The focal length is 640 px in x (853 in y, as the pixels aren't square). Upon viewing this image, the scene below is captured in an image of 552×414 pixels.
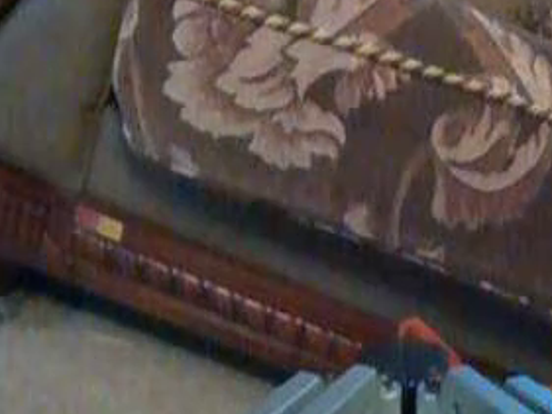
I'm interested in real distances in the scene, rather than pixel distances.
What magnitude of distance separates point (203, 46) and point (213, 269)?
9.16 inches

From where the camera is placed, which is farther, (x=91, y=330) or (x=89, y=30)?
(x=91, y=330)

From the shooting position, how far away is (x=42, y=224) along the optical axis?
2.646 feet

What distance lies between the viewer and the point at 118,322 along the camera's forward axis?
2.980 feet

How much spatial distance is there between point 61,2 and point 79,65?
54 millimetres

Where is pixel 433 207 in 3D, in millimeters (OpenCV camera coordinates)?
(170, 0, 674)

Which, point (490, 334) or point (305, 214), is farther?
point (490, 334)

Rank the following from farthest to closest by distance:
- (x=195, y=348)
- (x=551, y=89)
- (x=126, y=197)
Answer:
(x=195, y=348) > (x=126, y=197) > (x=551, y=89)

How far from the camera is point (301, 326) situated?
81.7 cm

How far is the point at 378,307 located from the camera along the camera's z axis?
2.686 feet

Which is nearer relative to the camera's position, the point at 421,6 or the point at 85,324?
the point at 421,6

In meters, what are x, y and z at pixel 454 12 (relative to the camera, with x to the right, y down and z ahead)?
(0.201, -0.164, 0.690)

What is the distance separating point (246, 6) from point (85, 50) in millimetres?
201

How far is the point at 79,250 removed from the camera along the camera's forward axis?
809 mm

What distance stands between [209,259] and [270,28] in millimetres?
251

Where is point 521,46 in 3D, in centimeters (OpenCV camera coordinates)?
(27.8, -13.7, 68.7)

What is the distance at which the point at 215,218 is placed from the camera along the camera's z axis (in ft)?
2.62

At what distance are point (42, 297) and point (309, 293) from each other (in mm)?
360

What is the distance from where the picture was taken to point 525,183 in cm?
66.6

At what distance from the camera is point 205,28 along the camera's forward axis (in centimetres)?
65.9

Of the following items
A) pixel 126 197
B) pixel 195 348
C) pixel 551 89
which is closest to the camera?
pixel 551 89

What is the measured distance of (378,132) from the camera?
66.6cm

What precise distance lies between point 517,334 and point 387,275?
0.599 feet
